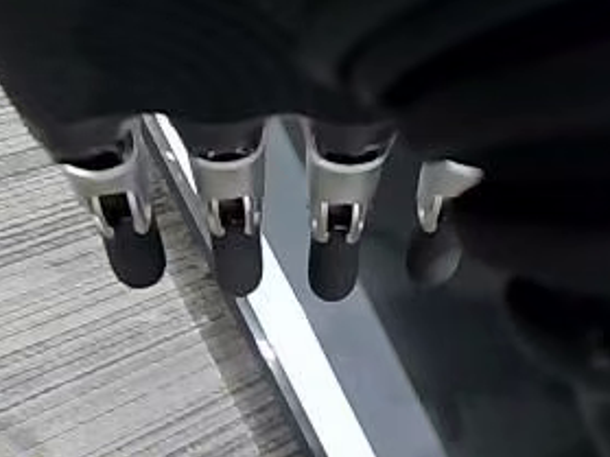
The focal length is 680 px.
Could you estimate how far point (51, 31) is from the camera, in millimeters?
78mm
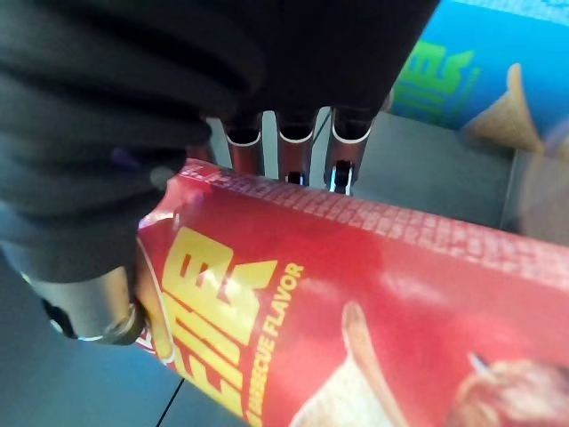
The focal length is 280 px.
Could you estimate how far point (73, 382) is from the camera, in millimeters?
262mm
